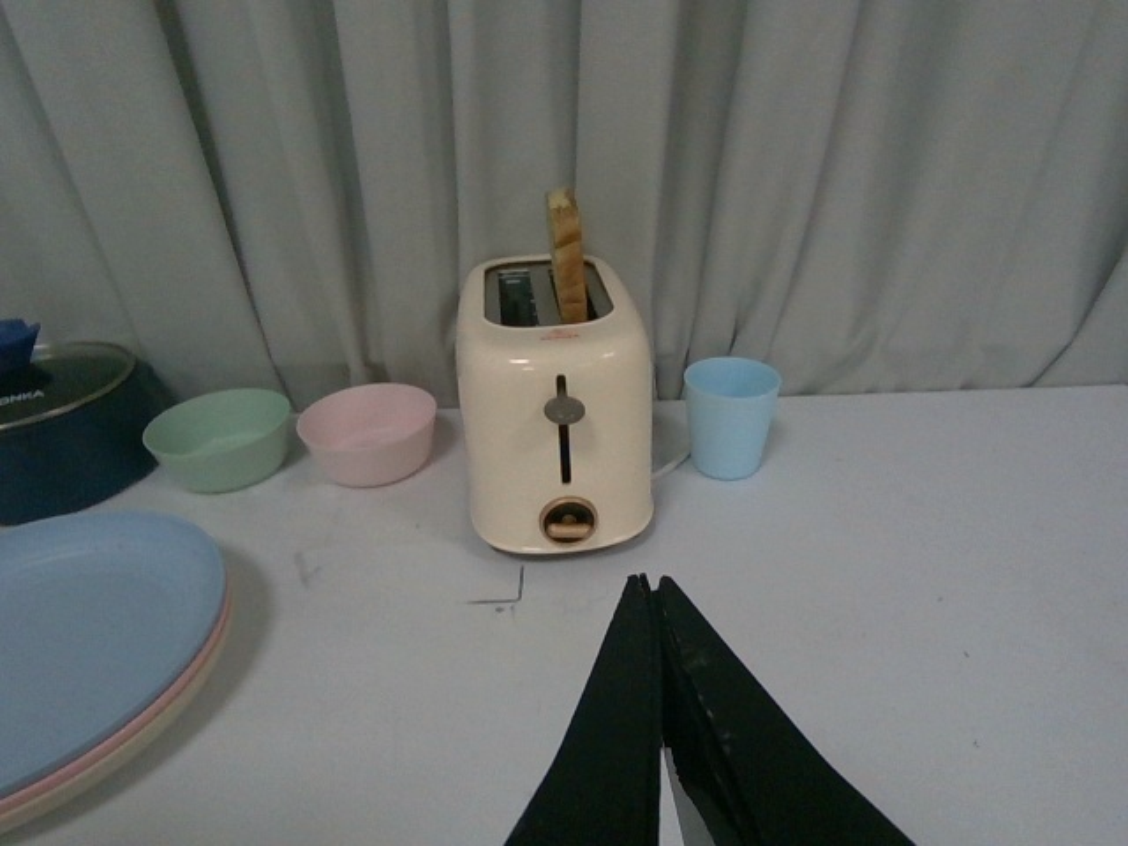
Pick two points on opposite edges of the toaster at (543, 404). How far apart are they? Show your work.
Real size ≈ 12.6 cm
Edges: (461, 406), (651, 403)
Size in the image = √((651 - 461)² + (406 - 403)²) = 190 px
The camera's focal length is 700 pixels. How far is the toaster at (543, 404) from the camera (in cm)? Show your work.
Depth = focal length · real size / size in the image = 700 · 12.6 / 190 = 46.4 cm
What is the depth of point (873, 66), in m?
0.530
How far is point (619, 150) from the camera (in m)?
0.547
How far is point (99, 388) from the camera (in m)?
0.575
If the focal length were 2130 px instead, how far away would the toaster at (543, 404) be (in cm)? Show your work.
Depth = focal length · real size / size in the image = 2130 · 12.6 / 190 = 141.3 cm
